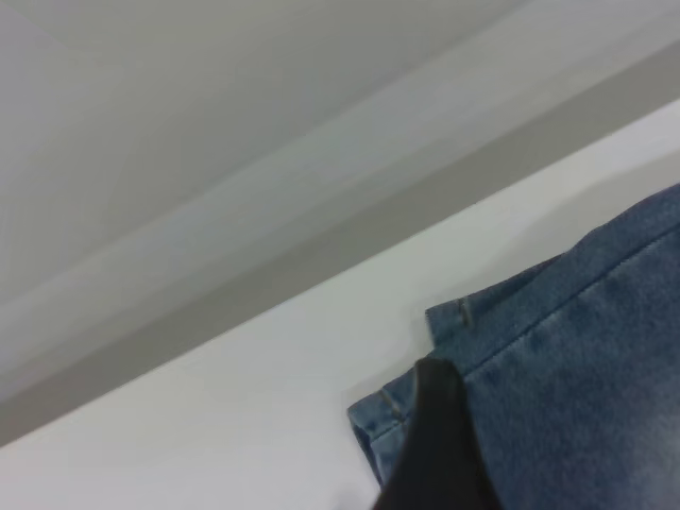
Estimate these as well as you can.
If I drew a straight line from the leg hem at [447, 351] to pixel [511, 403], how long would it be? 34 mm
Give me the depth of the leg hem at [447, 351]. 283 mm
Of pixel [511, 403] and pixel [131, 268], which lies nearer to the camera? pixel [511, 403]
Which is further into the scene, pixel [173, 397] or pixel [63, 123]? pixel [173, 397]
